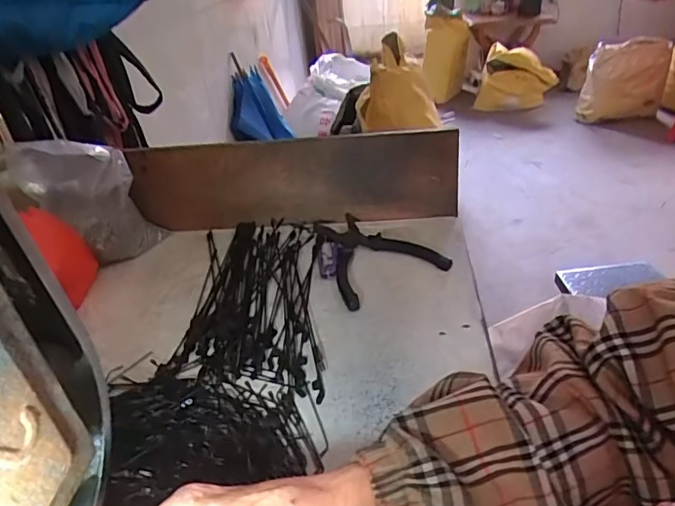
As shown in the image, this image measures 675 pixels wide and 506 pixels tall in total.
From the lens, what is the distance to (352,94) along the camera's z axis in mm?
2279

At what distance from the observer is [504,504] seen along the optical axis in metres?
0.253

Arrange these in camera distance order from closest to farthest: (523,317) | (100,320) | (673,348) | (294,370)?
(673,348) < (294,370) < (100,320) < (523,317)

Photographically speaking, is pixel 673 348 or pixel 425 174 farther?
pixel 425 174

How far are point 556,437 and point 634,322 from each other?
0.081 meters

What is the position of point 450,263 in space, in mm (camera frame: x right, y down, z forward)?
(123, 12, 542)

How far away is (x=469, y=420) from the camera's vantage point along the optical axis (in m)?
0.268

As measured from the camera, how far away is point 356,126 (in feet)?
6.787

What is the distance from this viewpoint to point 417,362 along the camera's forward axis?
0.435 meters

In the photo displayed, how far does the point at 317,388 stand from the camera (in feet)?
1.372

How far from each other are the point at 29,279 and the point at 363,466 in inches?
6.88

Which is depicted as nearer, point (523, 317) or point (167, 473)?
point (167, 473)

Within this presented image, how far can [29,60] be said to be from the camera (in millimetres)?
688

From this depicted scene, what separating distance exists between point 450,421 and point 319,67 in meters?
2.588

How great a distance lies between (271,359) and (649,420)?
0.967ft

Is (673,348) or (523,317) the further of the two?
(523,317)

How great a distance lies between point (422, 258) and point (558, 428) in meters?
0.301

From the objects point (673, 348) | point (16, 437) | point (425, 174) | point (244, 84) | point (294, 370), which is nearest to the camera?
point (16, 437)

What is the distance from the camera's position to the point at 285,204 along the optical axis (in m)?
0.650

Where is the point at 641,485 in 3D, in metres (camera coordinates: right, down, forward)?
(0.165, 0.127, 0.265)

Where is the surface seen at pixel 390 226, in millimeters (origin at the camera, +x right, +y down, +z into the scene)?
(68, -34, 646)

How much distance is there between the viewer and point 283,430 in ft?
1.269
